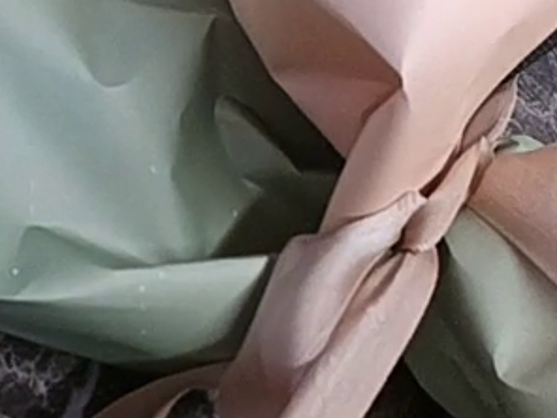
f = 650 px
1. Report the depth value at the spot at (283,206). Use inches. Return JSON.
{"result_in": 5.7}
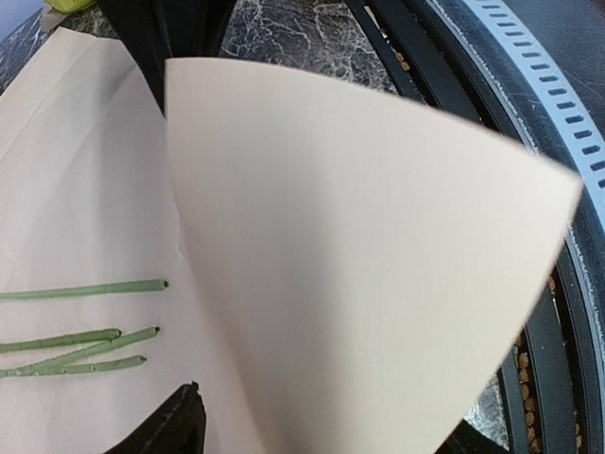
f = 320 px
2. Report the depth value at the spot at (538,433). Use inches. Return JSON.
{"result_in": 4.1}
